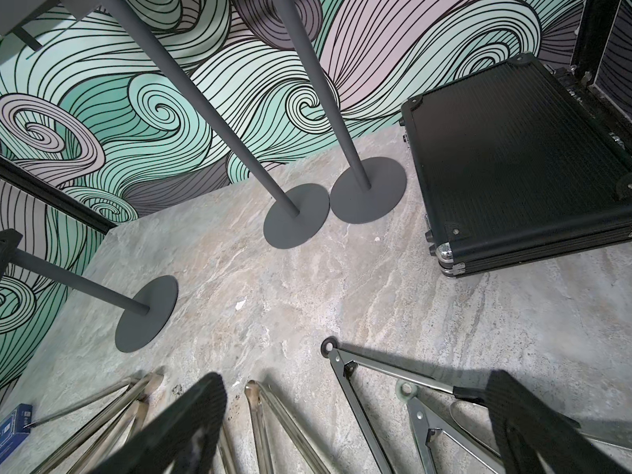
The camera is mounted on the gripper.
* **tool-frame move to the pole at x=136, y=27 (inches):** left by 8.7; up by 5.6; forward by 10.4
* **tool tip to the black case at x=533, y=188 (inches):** 11.9
